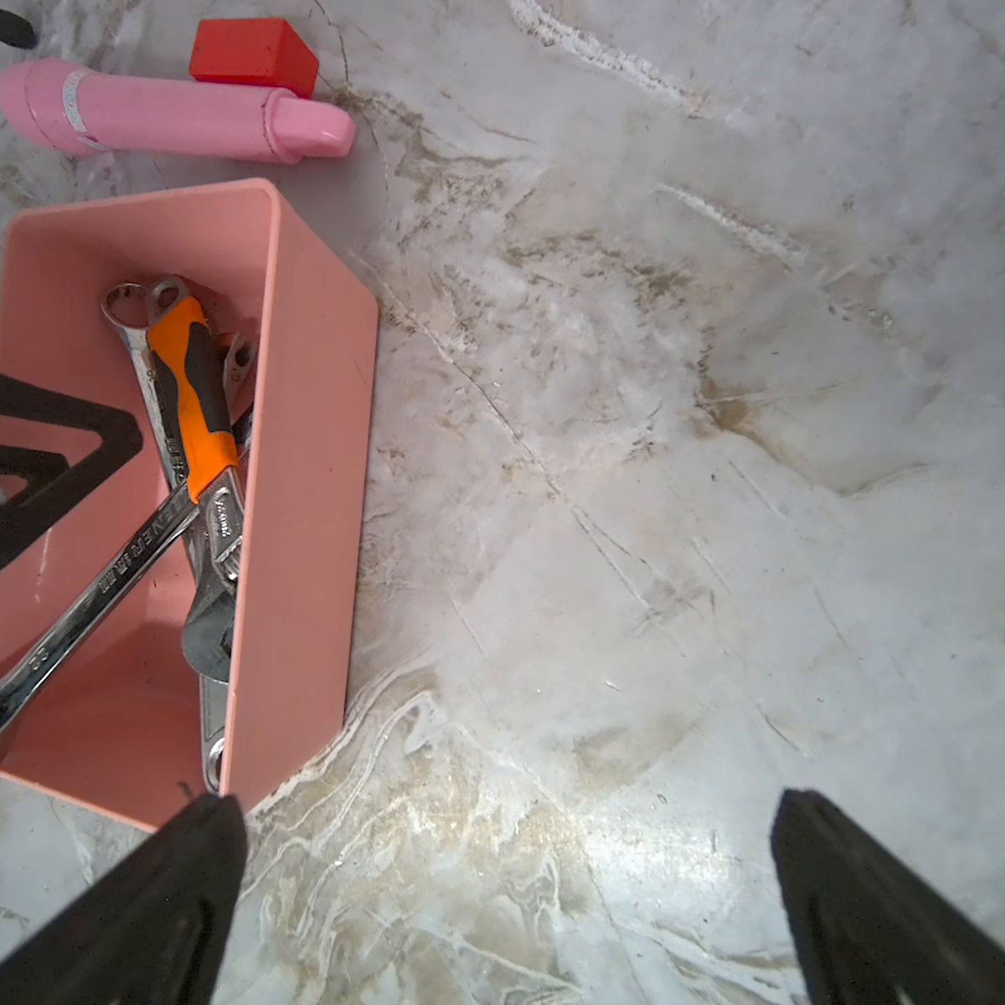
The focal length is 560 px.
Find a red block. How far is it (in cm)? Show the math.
Pixel: (247, 50)
Edge pixels: (195, 42), (317, 62)
Size in the image = sqrt((317 - 195)^2 + (62 - 42)^2) = 124 px
Actual size: about 6.4 cm
Distance = focal length * actual size / size in the image = 560 * 6.4 / 124 = 28.9 cm
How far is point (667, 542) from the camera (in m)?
0.24
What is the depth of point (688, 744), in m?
0.23
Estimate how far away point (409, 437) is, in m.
0.28
